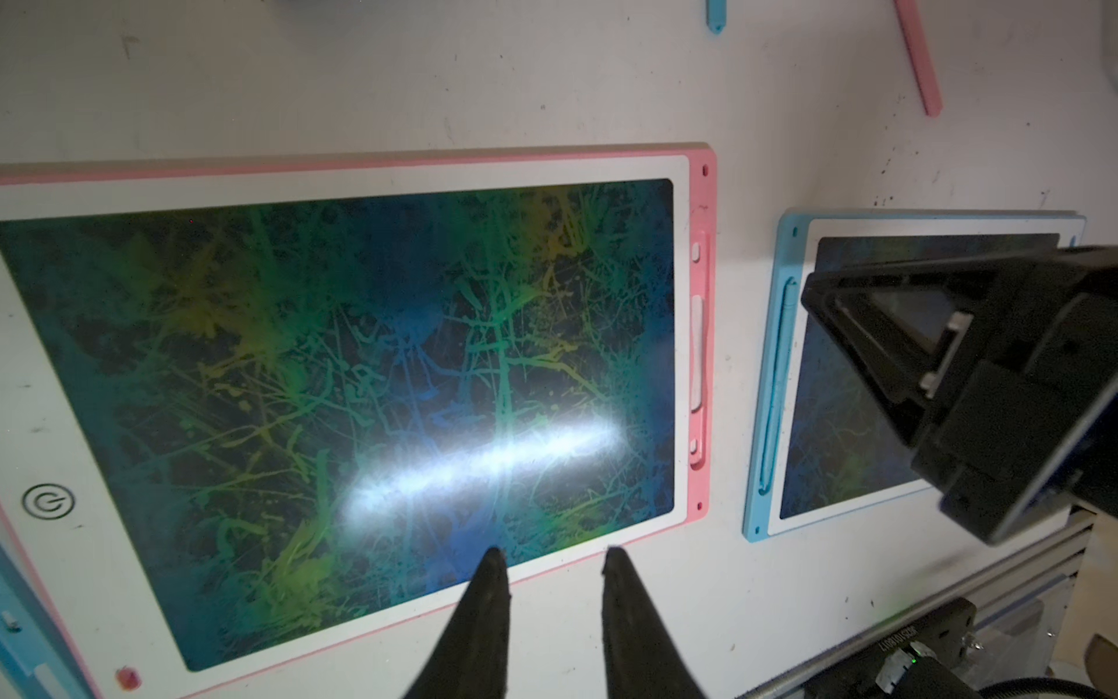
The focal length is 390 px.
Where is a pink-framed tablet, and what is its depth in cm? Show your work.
Position in the image: (343, 372)
Opposite edges: (352, 158), (367, 633)
Apparent size = sqrt((367 - 352)^2 + (633 - 158)^2) = 475 px
True size ≈ 19.4 cm
Distance = focal length * true size / apparent size = 390 * 19.4 / 475 = 15.9 cm
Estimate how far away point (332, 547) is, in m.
0.169
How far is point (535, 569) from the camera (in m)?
0.204
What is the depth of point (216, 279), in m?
0.136
